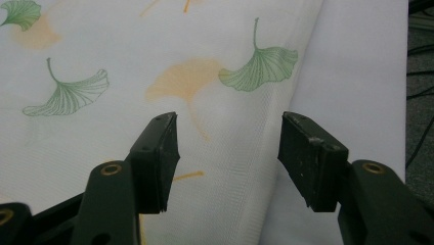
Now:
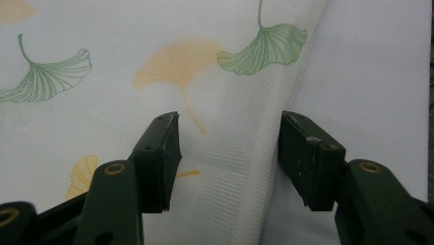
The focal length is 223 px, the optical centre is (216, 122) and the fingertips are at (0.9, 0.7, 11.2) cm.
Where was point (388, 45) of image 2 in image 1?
[370, 59]
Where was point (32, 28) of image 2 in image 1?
[58, 52]
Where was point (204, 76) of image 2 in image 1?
[206, 91]
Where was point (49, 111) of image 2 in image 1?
[74, 123]
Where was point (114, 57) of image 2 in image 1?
[128, 76]
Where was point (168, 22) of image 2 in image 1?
[175, 45]
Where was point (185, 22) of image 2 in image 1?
[190, 45]
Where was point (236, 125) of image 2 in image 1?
[235, 133]
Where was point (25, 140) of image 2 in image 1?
[54, 148]
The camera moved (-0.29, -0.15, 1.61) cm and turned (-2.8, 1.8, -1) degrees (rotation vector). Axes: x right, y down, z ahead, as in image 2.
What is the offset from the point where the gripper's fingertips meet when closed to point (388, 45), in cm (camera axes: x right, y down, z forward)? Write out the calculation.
In image 1: (370, 59)
Lens distortion: small
Without the rotation = (370, 59) rotated by (2.8, -1.8, 1) degrees = (363, 51)
Disparity in x = 363 - 388 = -25 px
Pixels from centre = 363 - 216 = 147 px
Depth = (focal length * move right - pixels from centre * move ahead) / disparity = (223 * (-0.29) - 147 * 1.61) / (-25) = (-64.67 - 236.67) / (-25) = -301.34 / (-25) = 12.1 cm
Right of the camera = (x - centre x) * depth / focal length = (388 - 216) * 12.1 / 223 = 9.3 cm
Down from the camera = (y - centre y) * depth / focal length = (45 - 122) * 12.1 / 223 = -4.2 cm
Offset = (right, down, depth) - fingertips = (9.3, -4.2, 12.1) - (0.9, 0.7, 11.2) = (8.4, -4.9, 0.9) cm
Between the fingers? no
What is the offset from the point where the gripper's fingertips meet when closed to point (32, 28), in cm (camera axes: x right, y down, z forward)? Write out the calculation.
In image 1: (58, 52)
Lens distortion: small
Without the rotation = (58, 52) rotated by (2.8, -1.8, 1) degrees = (46, 35)
Disparity in x = 46 - 32 = 14 px
Pixels from centre = 46 - 216 = -170 px
Depth = (focal length * move right - pixels from centre * move ahead) / disparity = (223 * (-0.29) - (-170) * 1.61) / 14 = (-64.67 - (-273.7)) / 14 = 209.03 / 14 = 14.9 cm
Right of the camera: about -12.4 cm
Down from the camera: about -6.4 cm
Offset = (right, down, depth) - fingertips = (-12.4, -6.4, 14.9) - (0.9, 0.7, 11.2) = (-13.3, -7.1, 3.7) cm
Between the fingers? no
